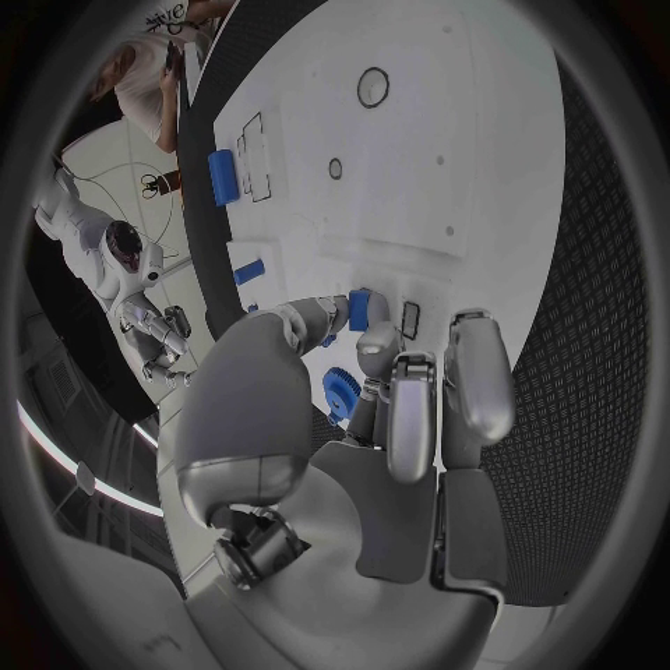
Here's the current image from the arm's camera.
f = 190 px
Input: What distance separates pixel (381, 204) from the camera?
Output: 10.5 centimetres
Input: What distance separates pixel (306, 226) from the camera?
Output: 15.8 centimetres
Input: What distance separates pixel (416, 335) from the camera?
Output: 12.6 centimetres
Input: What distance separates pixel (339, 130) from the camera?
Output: 9.9 centimetres
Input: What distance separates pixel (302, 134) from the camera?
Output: 11.8 centimetres
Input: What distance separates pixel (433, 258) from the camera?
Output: 10.2 centimetres
